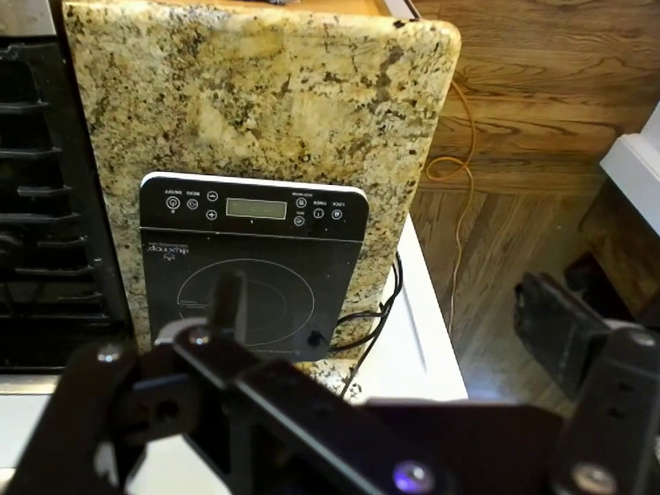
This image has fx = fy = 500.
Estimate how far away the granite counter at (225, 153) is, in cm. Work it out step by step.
True size ≈ 43.8 cm
Edge pixels: (99, 175), (438, 118)
Apparent size = √((438 - 99)² + (175 - 118)²) = 344 px
Distance from the camera = focal length × true size / apparent size = 500 × 43.8 / 344 = 63.7 cm
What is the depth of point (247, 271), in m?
0.710
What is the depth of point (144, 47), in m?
0.547
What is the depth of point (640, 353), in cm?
11.1
